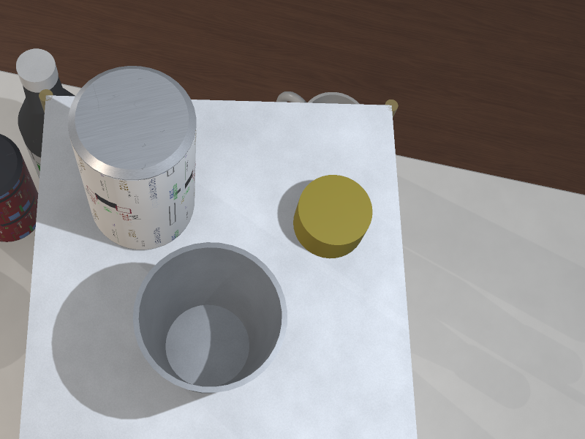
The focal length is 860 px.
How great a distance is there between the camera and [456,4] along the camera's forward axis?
5.994 feet

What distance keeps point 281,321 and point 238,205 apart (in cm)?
12.7

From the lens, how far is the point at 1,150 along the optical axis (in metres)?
0.765

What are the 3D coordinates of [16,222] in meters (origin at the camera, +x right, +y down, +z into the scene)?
(-0.262, 0.003, 0.820)

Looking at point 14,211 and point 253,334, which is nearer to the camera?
point 253,334

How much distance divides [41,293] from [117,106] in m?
0.149

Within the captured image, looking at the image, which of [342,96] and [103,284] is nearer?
[103,284]

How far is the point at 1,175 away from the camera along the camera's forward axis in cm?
75.7

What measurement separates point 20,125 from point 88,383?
1.039ft

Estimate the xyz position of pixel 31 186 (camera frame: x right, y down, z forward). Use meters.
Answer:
(-0.245, -0.030, 0.808)

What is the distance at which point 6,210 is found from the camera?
78.6 centimetres

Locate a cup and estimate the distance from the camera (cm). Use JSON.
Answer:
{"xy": [210, 317], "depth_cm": 53.4}

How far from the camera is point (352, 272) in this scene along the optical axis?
0.559m

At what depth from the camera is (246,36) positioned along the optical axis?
1741 mm

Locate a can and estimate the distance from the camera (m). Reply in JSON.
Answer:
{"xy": [136, 154], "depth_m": 0.439}

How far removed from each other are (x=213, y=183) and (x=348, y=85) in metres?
1.196

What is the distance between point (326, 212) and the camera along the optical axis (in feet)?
1.779

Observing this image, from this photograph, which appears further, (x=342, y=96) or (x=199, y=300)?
(x=342, y=96)

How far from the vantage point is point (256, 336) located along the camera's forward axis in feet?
1.689

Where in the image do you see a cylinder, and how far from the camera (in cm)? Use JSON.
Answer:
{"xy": [332, 216], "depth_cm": 54.2}
